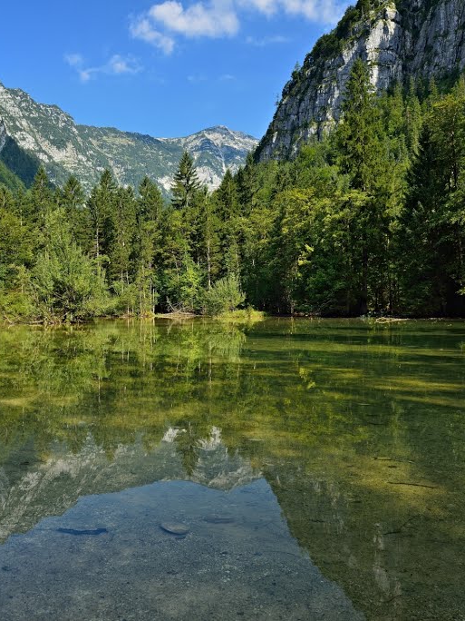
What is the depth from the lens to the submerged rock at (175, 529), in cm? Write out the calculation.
Opposite edges: (158, 525), (189, 532)
Real size parallel to the image plane ≈ 24.8 cm
Size in the image = √((189 − 158)² + (532 − 525)²) = 32 px
Focal length ≈ 500 px
Depth = focal length × real size ÷ size in the image = 500 × 24.8 ÷ 32 = 387.5 cm
